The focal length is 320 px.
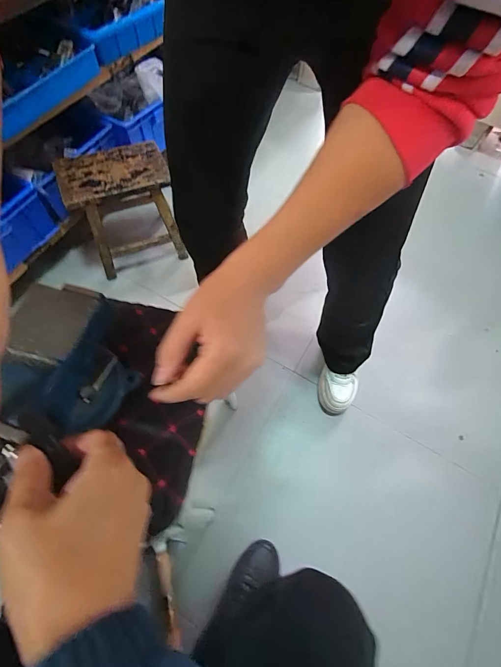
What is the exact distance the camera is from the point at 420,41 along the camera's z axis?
0.583 ft

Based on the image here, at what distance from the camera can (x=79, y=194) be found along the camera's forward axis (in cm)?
76.2

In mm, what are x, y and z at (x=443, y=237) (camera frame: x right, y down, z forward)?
(748, -374, 1230)

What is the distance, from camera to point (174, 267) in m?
1.016

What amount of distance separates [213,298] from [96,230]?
0.769 meters

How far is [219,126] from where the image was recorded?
44.0 cm

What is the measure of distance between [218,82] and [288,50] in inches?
3.65

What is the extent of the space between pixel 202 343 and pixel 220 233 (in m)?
0.338

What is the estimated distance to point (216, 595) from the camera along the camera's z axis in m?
0.657

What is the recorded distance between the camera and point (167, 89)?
41.8 centimetres

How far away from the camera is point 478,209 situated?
122.3cm

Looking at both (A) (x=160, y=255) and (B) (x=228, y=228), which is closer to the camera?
(B) (x=228, y=228)

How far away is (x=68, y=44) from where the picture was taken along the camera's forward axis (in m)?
0.724

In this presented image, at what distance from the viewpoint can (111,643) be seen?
13.9 centimetres

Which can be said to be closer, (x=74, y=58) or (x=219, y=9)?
(x=219, y=9)

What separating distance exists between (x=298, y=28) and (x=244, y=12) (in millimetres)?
66

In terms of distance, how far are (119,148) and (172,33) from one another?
20.51 inches

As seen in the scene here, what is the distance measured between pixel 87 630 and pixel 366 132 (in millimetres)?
321

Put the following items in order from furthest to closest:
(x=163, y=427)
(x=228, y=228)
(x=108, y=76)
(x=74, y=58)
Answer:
(x=108, y=76), (x=74, y=58), (x=228, y=228), (x=163, y=427)

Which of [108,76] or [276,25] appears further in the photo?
[108,76]

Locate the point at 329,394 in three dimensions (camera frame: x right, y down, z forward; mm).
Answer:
(201, 155, 811)

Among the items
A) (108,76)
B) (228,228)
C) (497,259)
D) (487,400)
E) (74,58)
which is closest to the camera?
(228,228)

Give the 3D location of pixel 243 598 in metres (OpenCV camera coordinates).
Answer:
(-0.013, 0.502, 0.601)
